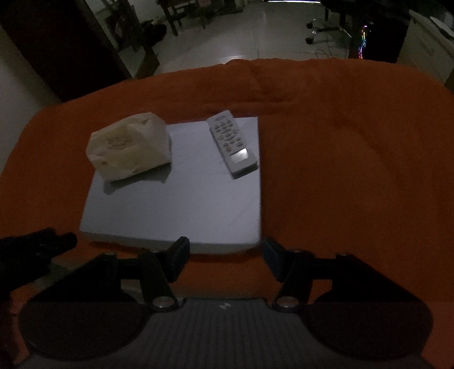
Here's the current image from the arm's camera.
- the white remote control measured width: 5 cm
